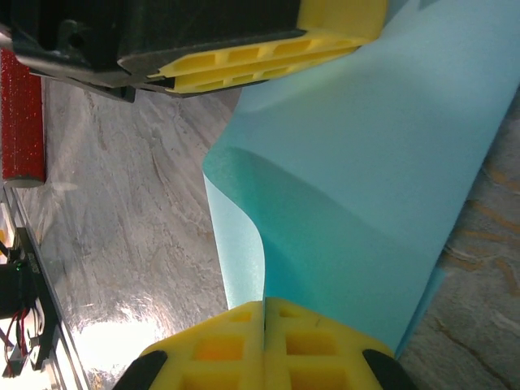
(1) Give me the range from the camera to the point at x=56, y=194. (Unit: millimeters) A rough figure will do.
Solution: 339 mm
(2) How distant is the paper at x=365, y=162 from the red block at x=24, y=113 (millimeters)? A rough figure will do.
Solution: 425 mm
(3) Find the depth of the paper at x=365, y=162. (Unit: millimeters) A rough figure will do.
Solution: 98 mm
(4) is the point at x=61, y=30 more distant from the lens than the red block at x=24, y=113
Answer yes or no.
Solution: no
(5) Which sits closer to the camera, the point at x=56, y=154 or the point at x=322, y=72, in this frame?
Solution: the point at x=322, y=72
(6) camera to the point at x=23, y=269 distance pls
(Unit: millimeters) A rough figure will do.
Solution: 364 mm
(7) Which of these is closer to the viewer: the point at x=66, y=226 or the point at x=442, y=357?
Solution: the point at x=442, y=357
